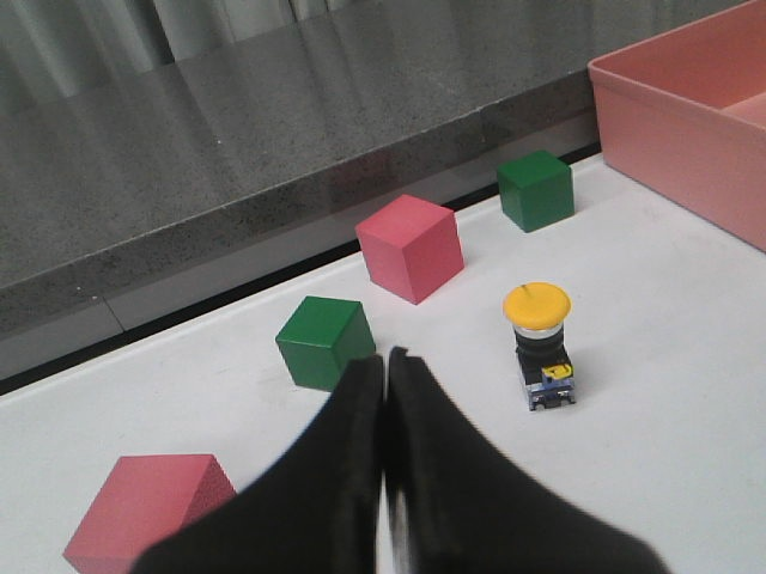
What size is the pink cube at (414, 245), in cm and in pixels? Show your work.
Physical size ~ 8.9 cm
Endpoints: (370, 275), (453, 219)
Size in the image = sqrt((453 - 370)**2 + (275 - 219)**2) = 100 px
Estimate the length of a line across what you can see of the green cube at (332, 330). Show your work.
Physical size ~ 7.1 cm
Endpoints: (289, 370), (361, 305)
Size in the image = sqrt((361 - 289)**2 + (370 - 305)**2) = 97 px
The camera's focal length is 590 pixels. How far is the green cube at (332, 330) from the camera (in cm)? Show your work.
Distance from the camera = focal length * physical size / size in the image = 590 * 7.1 / 97 = 43.2 cm
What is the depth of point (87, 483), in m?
0.416
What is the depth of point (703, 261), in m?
0.443
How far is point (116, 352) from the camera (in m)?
0.530
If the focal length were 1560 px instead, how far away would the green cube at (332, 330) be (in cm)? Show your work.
Distance from the camera = focal length * physical size / size in the image = 1560 * 7.1 / 97 = 114.2 cm
